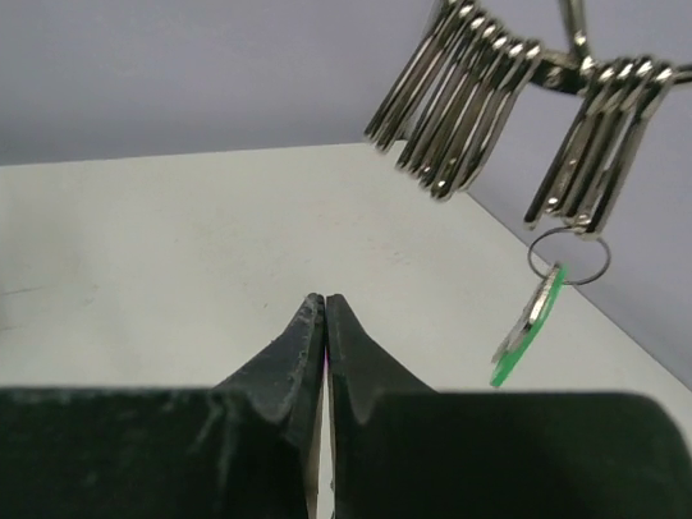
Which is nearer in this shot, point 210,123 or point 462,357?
point 462,357

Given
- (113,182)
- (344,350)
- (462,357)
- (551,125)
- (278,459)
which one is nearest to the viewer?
(278,459)

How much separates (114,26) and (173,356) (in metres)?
0.413

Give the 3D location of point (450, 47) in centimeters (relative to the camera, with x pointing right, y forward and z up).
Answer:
(2.3, 10.7, 4.6)

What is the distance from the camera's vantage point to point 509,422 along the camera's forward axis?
0.110ft

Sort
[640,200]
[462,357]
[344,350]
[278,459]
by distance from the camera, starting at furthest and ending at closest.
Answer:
[640,200]
[462,357]
[344,350]
[278,459]

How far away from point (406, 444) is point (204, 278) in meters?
0.501

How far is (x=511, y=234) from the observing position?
75.8 centimetres

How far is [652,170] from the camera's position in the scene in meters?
0.618

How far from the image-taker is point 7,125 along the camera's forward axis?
58.8 cm

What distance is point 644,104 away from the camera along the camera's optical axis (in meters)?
0.098

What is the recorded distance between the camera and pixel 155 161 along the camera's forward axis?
0.644m

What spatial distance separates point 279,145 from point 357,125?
0.158 m

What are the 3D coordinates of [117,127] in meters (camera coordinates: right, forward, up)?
(-0.314, 0.665, 0.181)

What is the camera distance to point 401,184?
2.553 ft

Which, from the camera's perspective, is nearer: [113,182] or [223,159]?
[113,182]

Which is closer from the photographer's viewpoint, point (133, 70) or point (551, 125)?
point (133, 70)

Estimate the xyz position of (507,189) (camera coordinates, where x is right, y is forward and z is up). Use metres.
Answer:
(0.254, 0.789, 0.110)

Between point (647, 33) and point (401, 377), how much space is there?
26.87 inches

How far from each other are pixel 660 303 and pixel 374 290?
37.3cm

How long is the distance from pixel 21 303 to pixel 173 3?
15.77 inches

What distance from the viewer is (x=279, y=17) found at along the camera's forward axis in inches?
26.89

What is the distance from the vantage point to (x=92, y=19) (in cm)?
56.1
